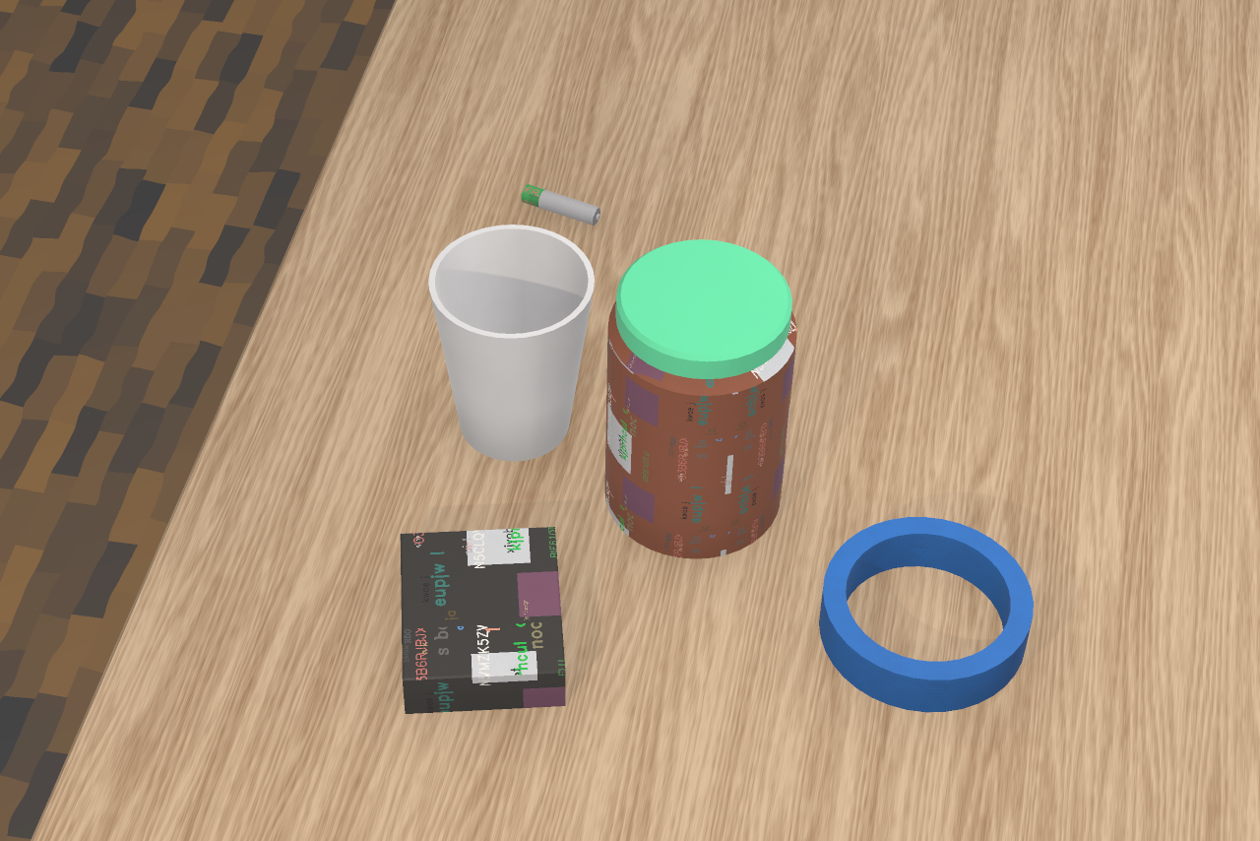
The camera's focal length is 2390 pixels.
### Guess how far the box at pixel column 481, row 620 is from the lens.
(1) 218.4 cm
(2) 26.5 cm
(3) 53.6 cm
(4) 108.1 cm
(4)

### Estimate depth: the jar at pixel column 698, row 398.
(1) 193.1 cm
(2) 105.6 cm
(3) 352.9 cm
(2)

### What depth does the camera see the battery at pixel column 560, row 204 at?
(1) 38.5 cm
(2) 86.9 cm
(3) 57.9 cm
(4) 130.4 cm
(4)

### At what distance from the camera does point column 770, row 378 appear?
(1) 150.4 cm
(2) 75.3 cm
(3) 106.4 cm
(3)

### If you measured straight from the jar at pixel column 698, row 398 to the battery at pixel column 560, row 204 with a ruler, what would you get?
(1) 55.9 cm
(2) 13.9 cm
(3) 112.0 cm
(4) 27.9 cm
(4)

### Check whether the distance from the camera to point column 966, row 565 exceeds 51 cm.
(1) Yes
(2) No
(1)

### What's the z-distance of point column 563, row 385 from the camera?
(1) 78.0 cm
(2) 115.3 cm
(2)

